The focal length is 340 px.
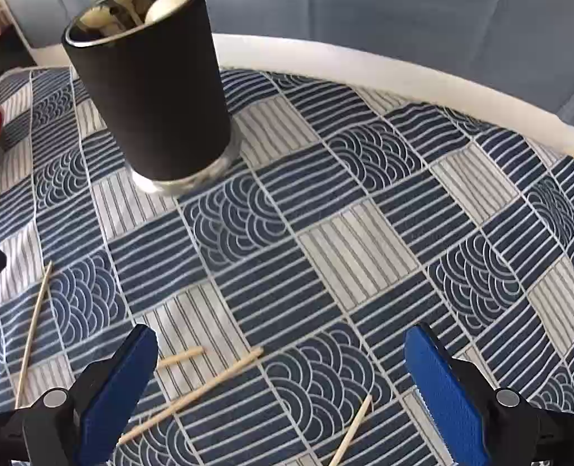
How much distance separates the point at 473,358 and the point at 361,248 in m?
0.129

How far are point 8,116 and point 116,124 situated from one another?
349mm

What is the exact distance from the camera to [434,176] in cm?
30.1

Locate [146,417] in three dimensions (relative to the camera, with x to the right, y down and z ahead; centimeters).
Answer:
(-10.4, 13.8, 21.4)

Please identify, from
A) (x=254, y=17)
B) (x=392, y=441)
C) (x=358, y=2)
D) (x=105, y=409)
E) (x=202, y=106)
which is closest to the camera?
(x=105, y=409)

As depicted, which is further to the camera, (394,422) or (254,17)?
(254,17)

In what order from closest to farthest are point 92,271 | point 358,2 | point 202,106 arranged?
point 202,106 < point 92,271 < point 358,2

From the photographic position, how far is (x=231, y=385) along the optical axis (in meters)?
0.227

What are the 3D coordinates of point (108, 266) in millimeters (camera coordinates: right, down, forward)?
(-154, 29, 268)

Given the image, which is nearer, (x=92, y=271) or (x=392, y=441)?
(x=392, y=441)

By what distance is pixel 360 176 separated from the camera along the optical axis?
0.982 ft

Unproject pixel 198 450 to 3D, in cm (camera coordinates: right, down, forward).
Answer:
(-6.2, 15.6, 20.4)

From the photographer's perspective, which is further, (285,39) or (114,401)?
(285,39)

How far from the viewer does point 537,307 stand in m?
0.240

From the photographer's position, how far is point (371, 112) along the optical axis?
1.111ft

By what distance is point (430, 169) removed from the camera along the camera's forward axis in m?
0.304

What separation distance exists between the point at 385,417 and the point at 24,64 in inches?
32.75

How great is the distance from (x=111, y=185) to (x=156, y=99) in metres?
0.134

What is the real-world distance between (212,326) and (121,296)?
0.082m

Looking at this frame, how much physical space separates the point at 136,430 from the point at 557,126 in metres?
0.557

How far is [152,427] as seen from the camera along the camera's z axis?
210 millimetres

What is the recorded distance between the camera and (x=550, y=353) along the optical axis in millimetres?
222

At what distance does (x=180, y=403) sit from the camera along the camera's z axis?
8.51 inches
